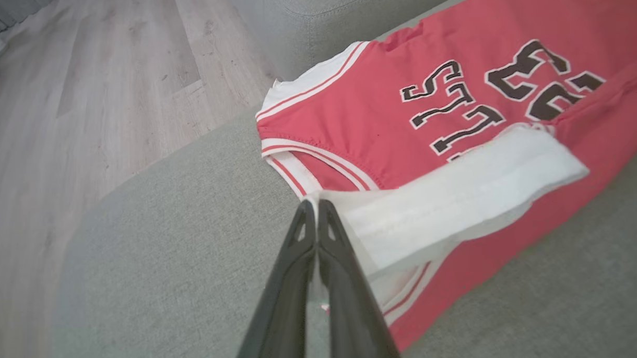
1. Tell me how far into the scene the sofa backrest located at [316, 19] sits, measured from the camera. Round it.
I'd estimate 45 centimetres.
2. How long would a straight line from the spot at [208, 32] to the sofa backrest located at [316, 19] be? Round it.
Just about 99 centimetres.
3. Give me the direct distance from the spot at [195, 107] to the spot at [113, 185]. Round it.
About 38 centimetres apart.
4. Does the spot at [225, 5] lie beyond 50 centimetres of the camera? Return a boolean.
True
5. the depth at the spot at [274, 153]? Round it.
The spot at [274, 153] sits about 24 centimetres away.
